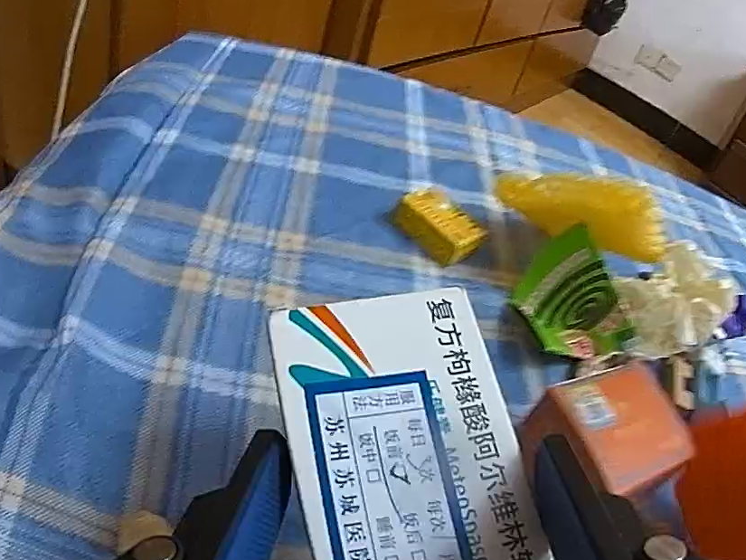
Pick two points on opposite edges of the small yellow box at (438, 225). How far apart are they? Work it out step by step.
Actual size ≈ 4.5 cm
Edge pixels: (404, 195), (468, 252)
Apparent size = √((468 − 404)² + (252 − 195)²) = 86 px
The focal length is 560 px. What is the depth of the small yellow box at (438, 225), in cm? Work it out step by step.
Distance from the camera = focal length × actual size / apparent size = 560 × 4.5 / 86 = 29.3 cm
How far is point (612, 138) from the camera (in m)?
1.959
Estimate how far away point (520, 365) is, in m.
0.248
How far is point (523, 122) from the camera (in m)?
0.435
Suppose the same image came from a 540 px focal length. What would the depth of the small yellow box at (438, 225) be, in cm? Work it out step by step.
Distance from the camera = focal length × actual size / apparent size = 540 × 4.5 / 86 = 28.3 cm
